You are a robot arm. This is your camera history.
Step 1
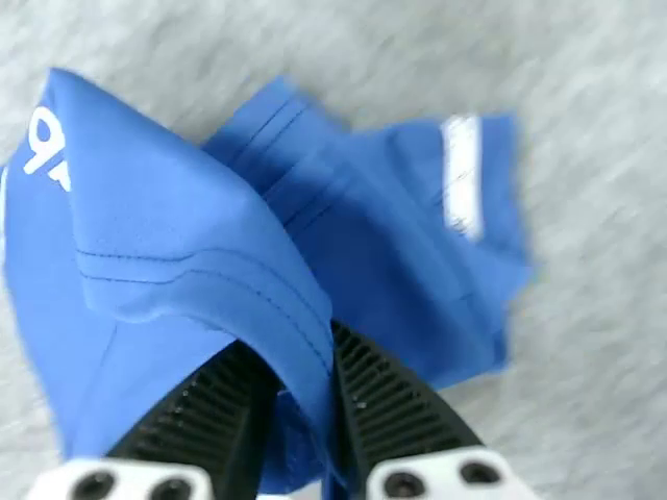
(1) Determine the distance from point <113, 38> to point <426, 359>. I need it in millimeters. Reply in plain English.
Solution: Straight line: 168 mm.
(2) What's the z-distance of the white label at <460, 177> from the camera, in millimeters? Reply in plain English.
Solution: Estimated at 174 mm.
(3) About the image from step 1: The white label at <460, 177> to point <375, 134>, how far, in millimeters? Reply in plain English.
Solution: Around 35 mm, point to point.
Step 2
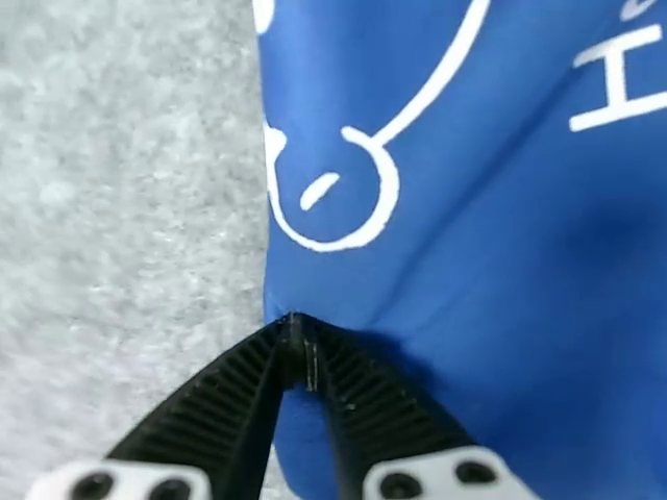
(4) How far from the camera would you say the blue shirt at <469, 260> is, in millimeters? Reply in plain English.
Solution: Maybe 108 mm.
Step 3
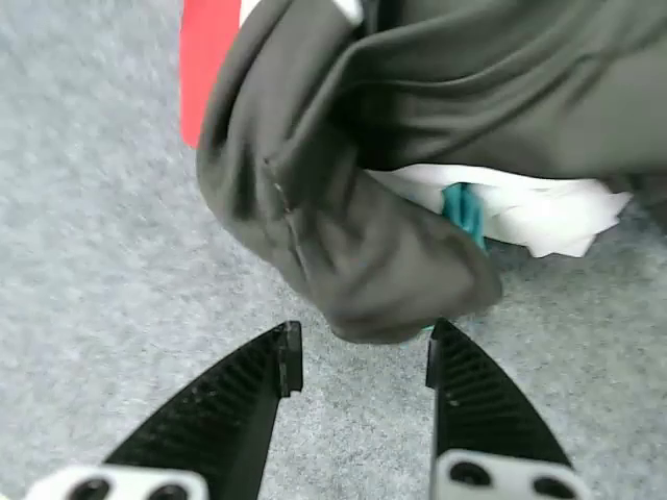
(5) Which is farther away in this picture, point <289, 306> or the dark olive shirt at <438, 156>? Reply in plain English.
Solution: Probably point <289, 306>.
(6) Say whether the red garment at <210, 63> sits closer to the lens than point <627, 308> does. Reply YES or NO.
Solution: YES
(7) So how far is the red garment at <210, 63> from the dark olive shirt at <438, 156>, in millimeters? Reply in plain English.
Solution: Approximately 93 mm.
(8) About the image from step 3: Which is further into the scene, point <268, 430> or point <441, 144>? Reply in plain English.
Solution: Point <441, 144>.
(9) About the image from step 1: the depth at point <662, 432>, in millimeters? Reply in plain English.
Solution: The camera is 206 mm from point <662, 432>.
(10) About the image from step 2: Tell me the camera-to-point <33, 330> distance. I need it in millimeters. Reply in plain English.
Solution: About 127 mm.
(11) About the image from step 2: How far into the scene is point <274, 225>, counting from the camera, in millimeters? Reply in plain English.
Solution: Its depth is about 111 mm.
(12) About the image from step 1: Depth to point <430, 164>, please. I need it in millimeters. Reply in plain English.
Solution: Estimated at 173 mm.
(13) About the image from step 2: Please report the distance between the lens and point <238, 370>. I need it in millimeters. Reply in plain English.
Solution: Estimated at 104 mm.
